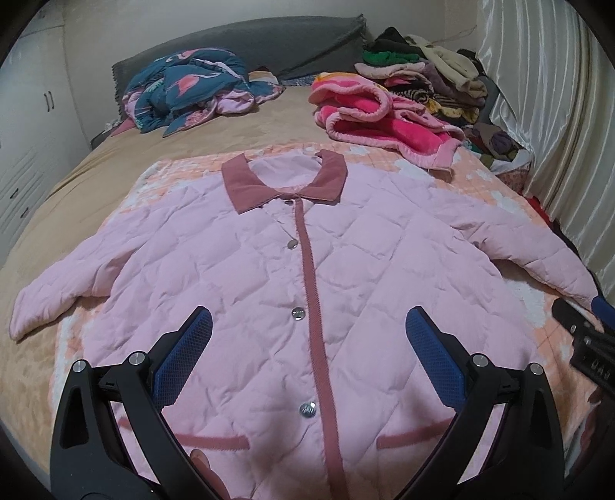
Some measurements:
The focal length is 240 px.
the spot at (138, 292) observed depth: 24.0 cm
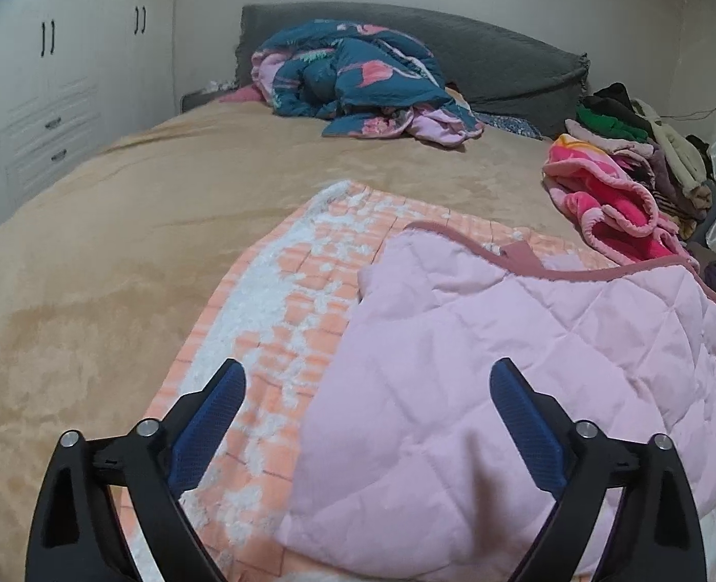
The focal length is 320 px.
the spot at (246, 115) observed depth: 105.4 cm
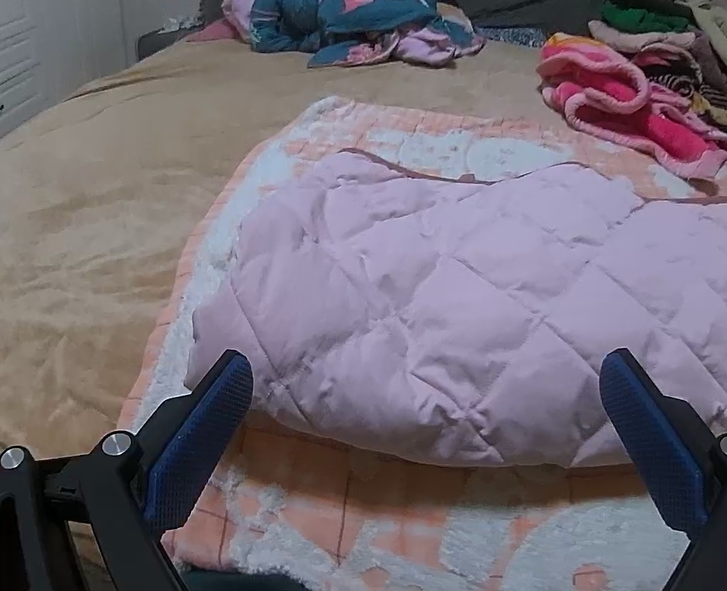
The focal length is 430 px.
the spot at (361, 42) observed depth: 112.8 cm
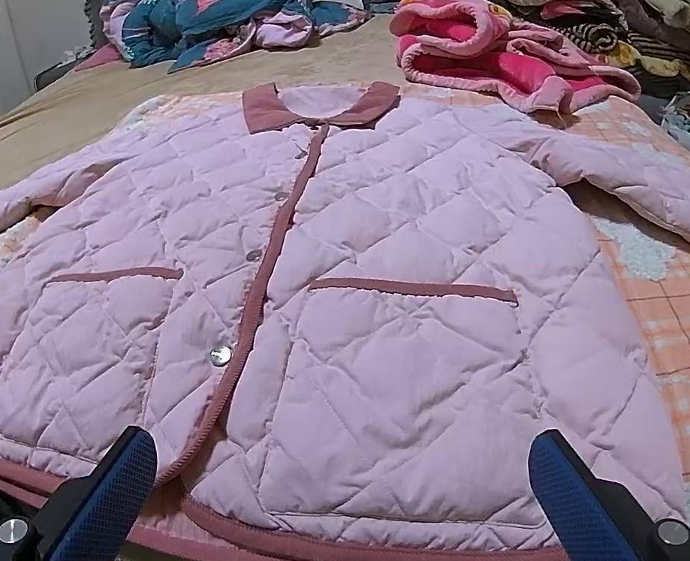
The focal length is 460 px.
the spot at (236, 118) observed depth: 62.7 cm
